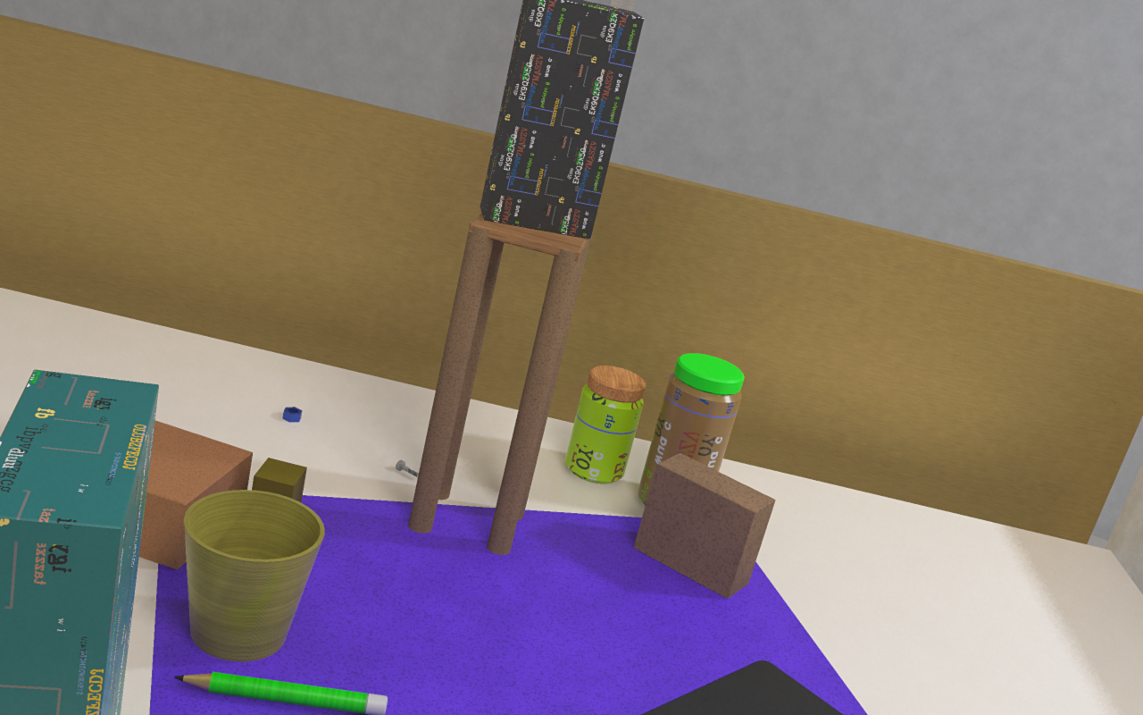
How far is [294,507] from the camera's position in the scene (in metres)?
0.841

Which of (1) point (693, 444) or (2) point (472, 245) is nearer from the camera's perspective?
(2) point (472, 245)

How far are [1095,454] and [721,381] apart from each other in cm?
54.2

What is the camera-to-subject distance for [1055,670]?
3.415ft

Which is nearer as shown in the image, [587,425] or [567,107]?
[567,107]

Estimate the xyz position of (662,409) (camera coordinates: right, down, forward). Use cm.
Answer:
(8.4, 4.8, 112.5)

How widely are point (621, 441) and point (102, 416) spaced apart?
0.615 metres

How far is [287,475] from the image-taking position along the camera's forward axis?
945 millimetres

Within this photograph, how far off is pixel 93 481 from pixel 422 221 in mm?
797

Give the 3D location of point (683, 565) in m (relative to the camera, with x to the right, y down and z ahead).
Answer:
(0.096, 0.179, 1.043)

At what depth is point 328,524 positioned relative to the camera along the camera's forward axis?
991 mm

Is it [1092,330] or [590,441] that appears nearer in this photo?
[590,441]

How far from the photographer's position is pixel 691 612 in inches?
39.07

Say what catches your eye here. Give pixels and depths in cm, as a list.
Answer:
- jar [695, 414]: 109.6 cm

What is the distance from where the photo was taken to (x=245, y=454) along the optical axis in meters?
0.951

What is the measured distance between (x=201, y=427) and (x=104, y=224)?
0.375 m

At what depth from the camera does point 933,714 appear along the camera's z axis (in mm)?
935

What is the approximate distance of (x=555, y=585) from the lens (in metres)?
0.983
